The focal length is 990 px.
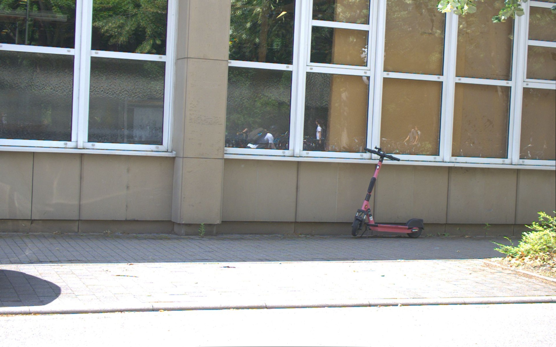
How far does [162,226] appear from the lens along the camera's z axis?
12.7 meters

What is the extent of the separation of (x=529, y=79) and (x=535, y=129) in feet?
2.65

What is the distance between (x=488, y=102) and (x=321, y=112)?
2.45 meters

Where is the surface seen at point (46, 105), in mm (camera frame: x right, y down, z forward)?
(-2881, -798, 12441)

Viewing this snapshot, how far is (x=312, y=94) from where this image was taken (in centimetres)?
1350

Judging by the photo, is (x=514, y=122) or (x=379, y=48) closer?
(x=379, y=48)

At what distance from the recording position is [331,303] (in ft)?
29.8

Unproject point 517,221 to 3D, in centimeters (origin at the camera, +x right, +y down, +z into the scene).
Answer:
(356, 75, 1464)

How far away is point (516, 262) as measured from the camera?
11.7 m

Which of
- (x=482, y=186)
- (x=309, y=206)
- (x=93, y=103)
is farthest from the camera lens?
(x=482, y=186)

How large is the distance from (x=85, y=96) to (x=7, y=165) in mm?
1292

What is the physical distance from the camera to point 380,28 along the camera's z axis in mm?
13792

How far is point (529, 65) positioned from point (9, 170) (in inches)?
301

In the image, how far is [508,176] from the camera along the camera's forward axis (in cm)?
1450

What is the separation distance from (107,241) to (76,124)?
2.16 meters

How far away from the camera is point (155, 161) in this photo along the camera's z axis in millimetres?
12606

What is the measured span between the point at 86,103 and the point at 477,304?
5542mm

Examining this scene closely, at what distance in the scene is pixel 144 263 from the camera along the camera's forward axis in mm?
10558

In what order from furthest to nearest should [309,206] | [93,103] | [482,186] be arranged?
[482,186] > [309,206] > [93,103]

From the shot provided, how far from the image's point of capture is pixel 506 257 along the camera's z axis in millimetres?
12052

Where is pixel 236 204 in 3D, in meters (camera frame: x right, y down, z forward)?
(-0.52, 0.44, 13.04)

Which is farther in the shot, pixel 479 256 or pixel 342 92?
pixel 342 92

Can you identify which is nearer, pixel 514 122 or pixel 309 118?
pixel 309 118
